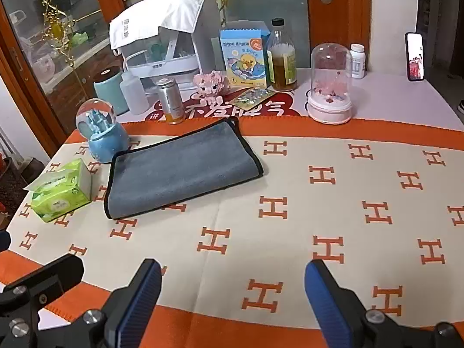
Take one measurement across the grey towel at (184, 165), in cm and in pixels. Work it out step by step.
Physical size ≈ 29.6 cm
Opposite edges: (107, 190), (249, 145)
Size in the image = √((249 − 107)² + (190 − 145)²) = 149 px
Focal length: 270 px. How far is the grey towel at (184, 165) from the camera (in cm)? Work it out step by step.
Depth = focal length × physical size ÷ size in the image = 270 × 29.6 ÷ 149 = 53.6 cm
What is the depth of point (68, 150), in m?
0.67
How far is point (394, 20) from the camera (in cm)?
56.5
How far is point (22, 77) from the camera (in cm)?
97.2
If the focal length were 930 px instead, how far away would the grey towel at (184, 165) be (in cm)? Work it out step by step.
Depth = focal length × physical size ÷ size in the image = 930 × 29.6 ÷ 149 = 184.8 cm
